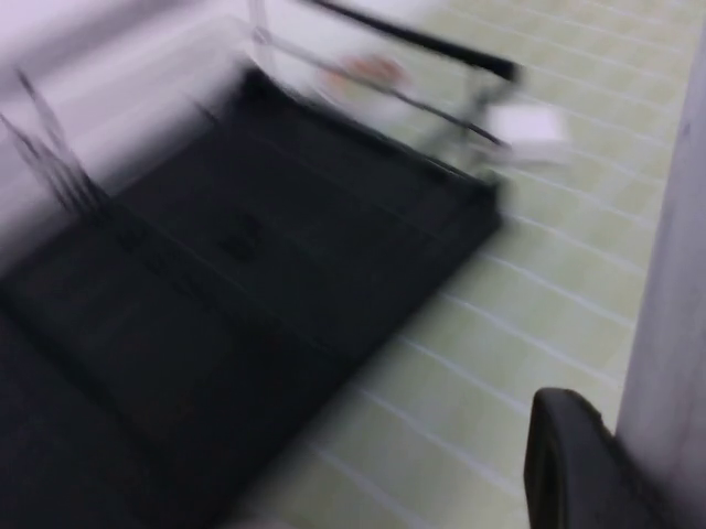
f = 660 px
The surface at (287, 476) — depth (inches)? 16 inches.
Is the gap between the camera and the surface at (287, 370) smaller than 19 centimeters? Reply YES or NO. NO.
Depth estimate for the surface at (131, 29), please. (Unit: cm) 57 centimeters.
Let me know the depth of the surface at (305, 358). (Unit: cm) 44 centimeters.
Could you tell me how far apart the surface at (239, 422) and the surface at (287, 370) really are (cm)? 5 centimeters.
